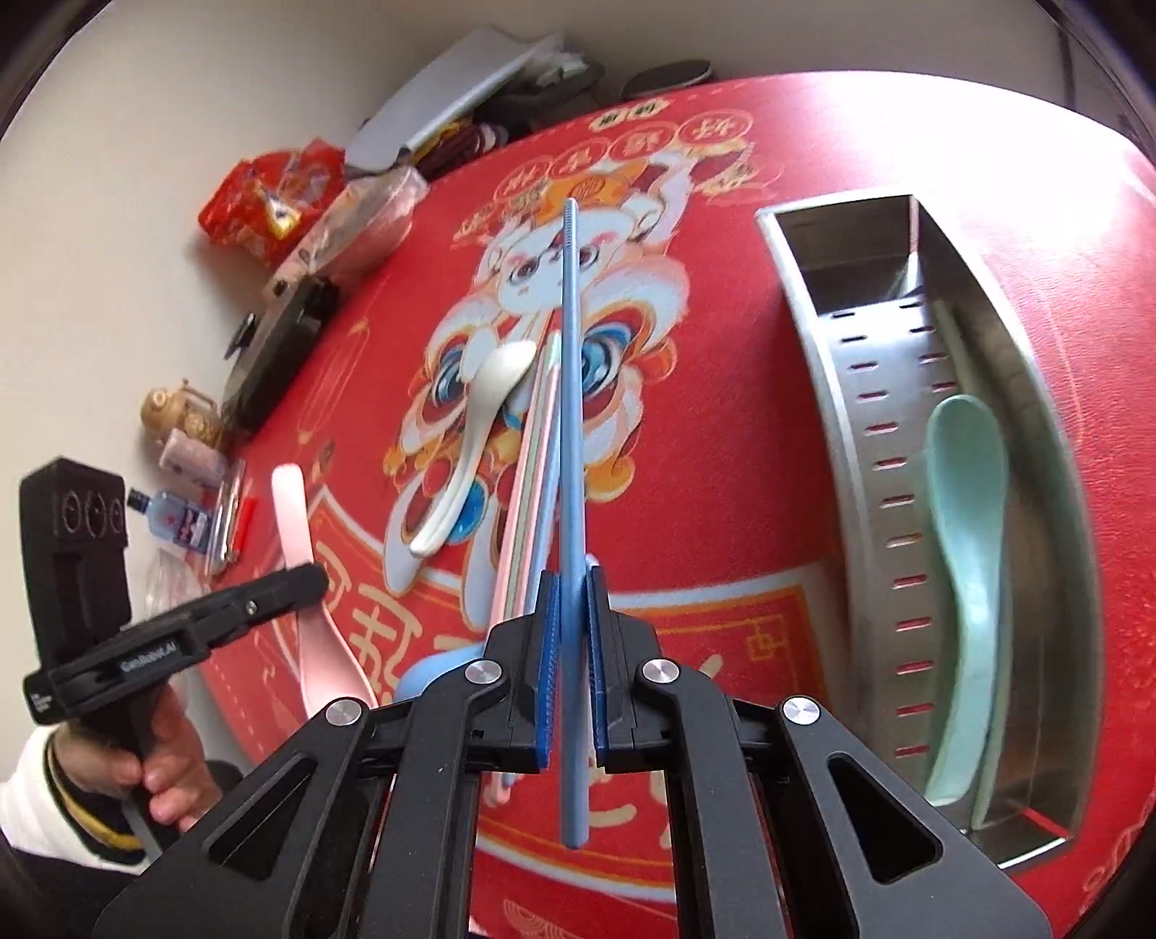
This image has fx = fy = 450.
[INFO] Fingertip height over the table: 58 mm
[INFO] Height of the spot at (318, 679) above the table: 61 mm
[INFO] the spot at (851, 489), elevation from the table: 41 mm
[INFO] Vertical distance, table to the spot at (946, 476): 16 mm
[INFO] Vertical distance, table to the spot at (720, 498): 0 mm
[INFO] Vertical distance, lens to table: 174 mm
